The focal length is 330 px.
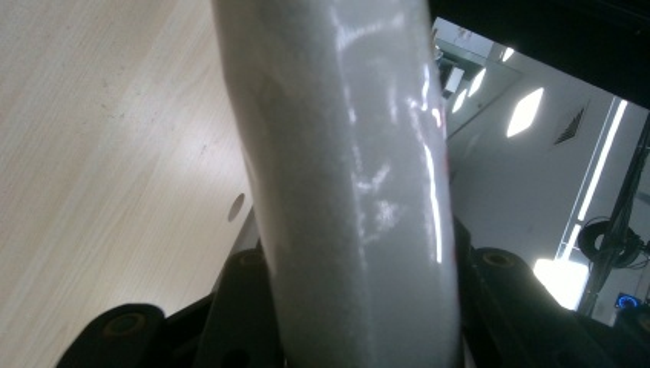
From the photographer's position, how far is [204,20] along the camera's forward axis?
25.8cm

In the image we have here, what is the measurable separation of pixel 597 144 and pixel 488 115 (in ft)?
3.544

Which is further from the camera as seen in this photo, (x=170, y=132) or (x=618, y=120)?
(x=618, y=120)

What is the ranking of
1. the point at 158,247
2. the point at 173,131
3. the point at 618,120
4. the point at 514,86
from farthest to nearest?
the point at 514,86
the point at 618,120
the point at 158,247
the point at 173,131

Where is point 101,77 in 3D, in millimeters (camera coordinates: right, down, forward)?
(-126, -61, 188)

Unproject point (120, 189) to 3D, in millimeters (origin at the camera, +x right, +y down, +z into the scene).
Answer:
(-151, 4, 246)

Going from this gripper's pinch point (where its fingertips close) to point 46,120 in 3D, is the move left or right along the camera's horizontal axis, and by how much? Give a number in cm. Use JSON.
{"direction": "left", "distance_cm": 15.0}

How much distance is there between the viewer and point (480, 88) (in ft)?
12.315

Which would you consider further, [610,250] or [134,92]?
[610,250]

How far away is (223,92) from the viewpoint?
0.335 meters

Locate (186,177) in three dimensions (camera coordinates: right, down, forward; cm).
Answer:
(-14.0, -0.7, 33.7)

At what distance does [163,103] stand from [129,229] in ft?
0.364

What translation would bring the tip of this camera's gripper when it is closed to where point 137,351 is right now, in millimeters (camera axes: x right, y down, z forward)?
(-41, 22, -56)

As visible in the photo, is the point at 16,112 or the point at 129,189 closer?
the point at 16,112

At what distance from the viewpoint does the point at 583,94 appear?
2927 millimetres

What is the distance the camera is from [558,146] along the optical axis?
2967mm

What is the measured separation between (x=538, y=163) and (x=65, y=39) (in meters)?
3.603

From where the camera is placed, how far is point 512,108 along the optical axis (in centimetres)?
340.9

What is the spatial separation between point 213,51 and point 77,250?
18.7 cm

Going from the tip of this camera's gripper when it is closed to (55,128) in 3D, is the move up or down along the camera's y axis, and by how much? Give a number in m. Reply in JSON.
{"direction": "up", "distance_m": 0.036}

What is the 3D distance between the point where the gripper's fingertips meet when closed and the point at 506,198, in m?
3.589

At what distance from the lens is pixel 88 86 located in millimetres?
182

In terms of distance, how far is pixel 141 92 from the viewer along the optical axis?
225 mm

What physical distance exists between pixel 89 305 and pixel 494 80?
4141 millimetres

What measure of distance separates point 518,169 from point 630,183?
1.189 m

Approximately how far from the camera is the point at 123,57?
0.647ft

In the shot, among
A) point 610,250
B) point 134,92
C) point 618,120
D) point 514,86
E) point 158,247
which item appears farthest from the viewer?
point 514,86
